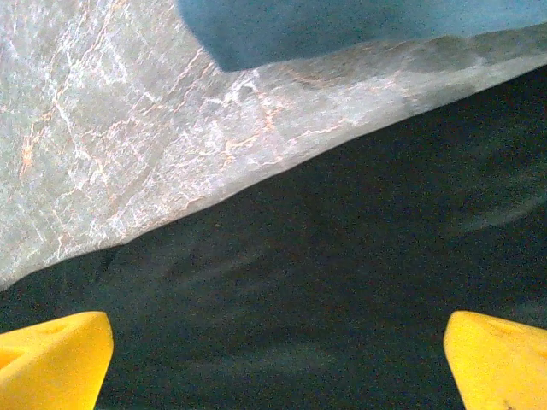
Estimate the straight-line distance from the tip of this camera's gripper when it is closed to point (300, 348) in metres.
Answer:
0.117

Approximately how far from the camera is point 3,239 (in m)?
0.312

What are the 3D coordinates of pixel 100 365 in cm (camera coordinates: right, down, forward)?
(-4.7, 4.4, 8.9)

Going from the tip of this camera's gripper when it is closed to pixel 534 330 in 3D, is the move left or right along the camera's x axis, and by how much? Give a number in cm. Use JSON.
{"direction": "right", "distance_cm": 6.0}

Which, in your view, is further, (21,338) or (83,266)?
(83,266)

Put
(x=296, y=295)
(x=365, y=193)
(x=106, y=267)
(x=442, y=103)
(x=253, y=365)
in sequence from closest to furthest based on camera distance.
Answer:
(x=442, y=103), (x=365, y=193), (x=296, y=295), (x=253, y=365), (x=106, y=267)

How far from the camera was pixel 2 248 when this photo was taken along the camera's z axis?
317 mm

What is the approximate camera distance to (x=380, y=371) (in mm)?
179

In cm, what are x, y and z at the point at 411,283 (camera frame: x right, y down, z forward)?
(6.5, 3.9, 16.1)

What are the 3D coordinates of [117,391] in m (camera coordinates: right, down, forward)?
(-0.138, 0.164, 0.285)

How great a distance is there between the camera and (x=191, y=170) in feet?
0.664

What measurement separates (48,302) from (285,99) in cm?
29.0

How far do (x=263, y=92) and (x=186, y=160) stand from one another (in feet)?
0.211

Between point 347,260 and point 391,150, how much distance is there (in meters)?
0.060

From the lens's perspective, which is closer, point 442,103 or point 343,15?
point 343,15

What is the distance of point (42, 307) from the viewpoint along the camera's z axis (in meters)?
0.309

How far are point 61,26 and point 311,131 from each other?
188 millimetres

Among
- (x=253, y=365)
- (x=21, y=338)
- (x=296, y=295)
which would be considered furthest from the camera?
(x=253, y=365)

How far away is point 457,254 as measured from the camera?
0.150 metres

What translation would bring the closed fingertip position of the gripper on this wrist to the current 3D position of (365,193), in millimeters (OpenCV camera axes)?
(42, -39, 67)

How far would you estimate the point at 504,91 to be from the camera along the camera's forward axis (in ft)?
0.423

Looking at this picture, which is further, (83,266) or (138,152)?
(83,266)

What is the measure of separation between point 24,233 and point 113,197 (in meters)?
0.128

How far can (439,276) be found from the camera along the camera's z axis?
0.155 metres

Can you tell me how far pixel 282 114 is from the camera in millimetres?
170

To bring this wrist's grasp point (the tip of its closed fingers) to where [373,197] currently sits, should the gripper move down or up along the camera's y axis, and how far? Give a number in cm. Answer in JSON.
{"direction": "up", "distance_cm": 3.7}

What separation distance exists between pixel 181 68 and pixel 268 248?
0.372 ft
